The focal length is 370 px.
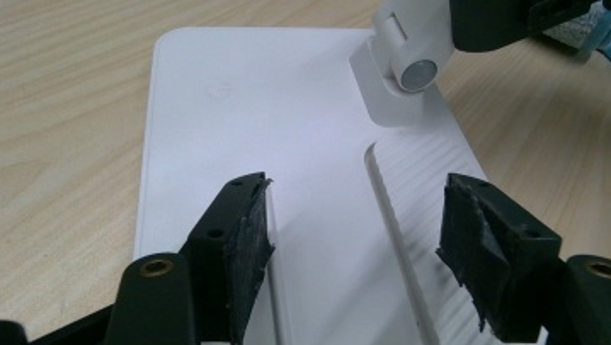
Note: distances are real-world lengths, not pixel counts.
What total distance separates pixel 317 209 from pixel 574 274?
7.8 cm

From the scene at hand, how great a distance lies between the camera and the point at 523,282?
6.8 centimetres

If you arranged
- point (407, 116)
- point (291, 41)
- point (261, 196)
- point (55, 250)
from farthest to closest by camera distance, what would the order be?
point (291, 41) > point (407, 116) > point (55, 250) > point (261, 196)

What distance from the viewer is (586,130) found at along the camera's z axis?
0.194 metres

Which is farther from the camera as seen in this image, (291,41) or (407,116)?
(291,41)

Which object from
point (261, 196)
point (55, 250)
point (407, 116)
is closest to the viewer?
point (261, 196)

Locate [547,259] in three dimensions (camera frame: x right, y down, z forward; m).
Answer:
(0.046, 0.016, 0.066)

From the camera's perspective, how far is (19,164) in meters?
0.133

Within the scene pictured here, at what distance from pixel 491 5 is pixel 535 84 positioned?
133 mm

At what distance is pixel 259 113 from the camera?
0.150 m

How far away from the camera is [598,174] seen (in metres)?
0.174

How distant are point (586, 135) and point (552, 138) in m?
0.024

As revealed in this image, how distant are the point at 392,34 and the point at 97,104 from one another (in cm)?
12.0

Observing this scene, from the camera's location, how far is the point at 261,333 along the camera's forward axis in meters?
0.086

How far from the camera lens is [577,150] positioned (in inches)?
7.18

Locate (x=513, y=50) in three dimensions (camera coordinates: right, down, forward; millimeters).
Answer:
(134, -79, 233)

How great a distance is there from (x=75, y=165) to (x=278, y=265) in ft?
0.289

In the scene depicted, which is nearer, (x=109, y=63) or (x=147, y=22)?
(x=109, y=63)

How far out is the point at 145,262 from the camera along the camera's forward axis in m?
0.066

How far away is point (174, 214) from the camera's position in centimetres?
10.2

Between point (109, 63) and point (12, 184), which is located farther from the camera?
point (109, 63)

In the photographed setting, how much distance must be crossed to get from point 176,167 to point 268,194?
0.030 meters

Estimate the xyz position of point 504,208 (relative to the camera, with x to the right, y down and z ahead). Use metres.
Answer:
(0.043, 0.008, 0.077)
